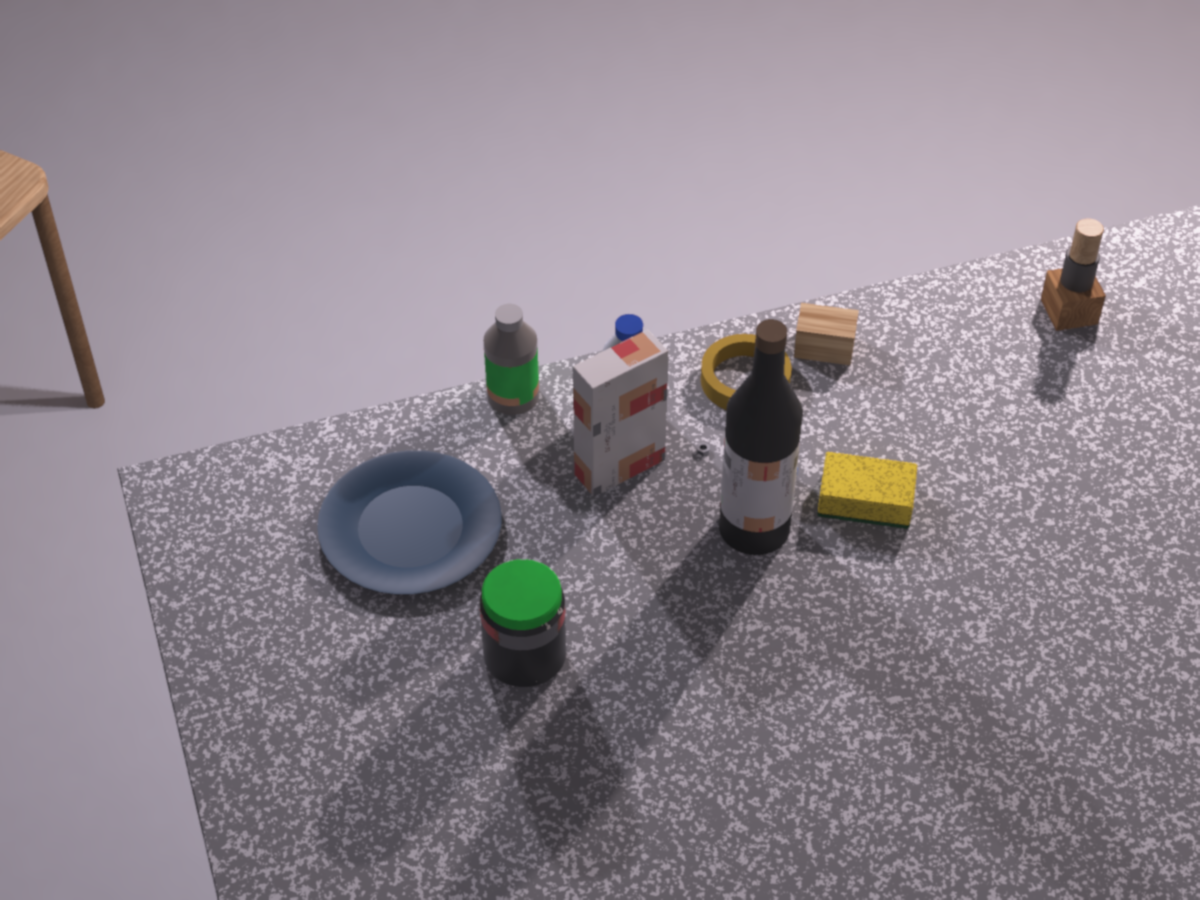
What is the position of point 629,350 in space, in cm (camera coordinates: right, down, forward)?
(3.0, -10.2, 210.7)

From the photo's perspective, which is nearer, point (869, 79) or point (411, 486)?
point (411, 486)

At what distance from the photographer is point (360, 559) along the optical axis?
7.020ft

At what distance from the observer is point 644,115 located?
3595 mm

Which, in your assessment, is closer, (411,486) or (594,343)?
(411,486)

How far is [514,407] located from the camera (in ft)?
7.458

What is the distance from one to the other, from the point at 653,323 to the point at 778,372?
4.264 feet

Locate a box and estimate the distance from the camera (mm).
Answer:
[620, 412], 2129 mm

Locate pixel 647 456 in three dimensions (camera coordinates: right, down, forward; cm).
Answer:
(5.1, 0.7, 221.3)

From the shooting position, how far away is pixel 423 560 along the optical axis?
7.039ft

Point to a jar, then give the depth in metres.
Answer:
(523,623), 1.964 metres

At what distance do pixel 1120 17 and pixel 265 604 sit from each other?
2.312 metres

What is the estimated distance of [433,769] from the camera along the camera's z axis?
1985mm

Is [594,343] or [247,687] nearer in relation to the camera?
[247,687]

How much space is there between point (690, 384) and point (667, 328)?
0.955 meters

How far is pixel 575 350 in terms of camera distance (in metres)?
3.228

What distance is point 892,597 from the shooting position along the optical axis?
2.118m

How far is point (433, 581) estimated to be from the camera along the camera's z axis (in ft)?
6.946

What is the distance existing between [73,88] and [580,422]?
186.5 centimetres
